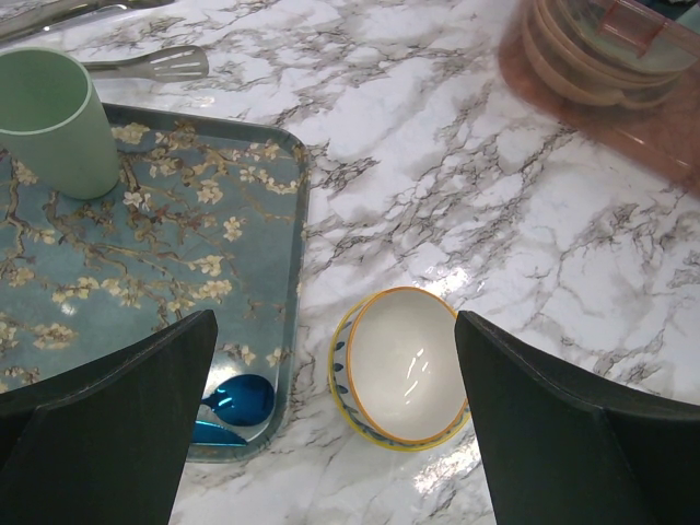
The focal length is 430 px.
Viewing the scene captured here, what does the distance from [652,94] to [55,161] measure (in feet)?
2.040

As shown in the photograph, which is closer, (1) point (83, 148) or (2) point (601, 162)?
(1) point (83, 148)

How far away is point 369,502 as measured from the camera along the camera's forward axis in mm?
340

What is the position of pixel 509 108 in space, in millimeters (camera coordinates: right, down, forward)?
(188, -191, 512)

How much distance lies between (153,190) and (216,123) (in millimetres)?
91

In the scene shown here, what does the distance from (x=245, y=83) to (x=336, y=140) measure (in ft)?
0.390

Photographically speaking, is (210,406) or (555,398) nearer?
(555,398)

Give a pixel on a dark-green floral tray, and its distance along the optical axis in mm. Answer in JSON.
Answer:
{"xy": [164, 241], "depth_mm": 380}

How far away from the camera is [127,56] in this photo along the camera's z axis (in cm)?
45.1

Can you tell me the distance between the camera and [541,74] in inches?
20.00

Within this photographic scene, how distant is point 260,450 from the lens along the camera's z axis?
0.333 m

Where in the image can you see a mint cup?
[49, 120]

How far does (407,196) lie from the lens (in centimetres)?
44.5

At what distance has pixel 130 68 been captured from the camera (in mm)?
429

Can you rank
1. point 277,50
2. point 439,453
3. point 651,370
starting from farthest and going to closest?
point 277,50 → point 651,370 → point 439,453

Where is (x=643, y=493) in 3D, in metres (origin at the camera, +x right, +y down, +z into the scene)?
(0.040, 0.031, 0.058)

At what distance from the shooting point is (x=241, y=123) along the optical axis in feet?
1.396

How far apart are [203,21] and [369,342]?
0.409 m

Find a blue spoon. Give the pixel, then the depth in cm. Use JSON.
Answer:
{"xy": [235, 399], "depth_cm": 32.6}

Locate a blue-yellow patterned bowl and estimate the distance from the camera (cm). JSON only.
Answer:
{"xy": [407, 366], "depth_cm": 37.5}

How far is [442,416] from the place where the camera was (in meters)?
0.334
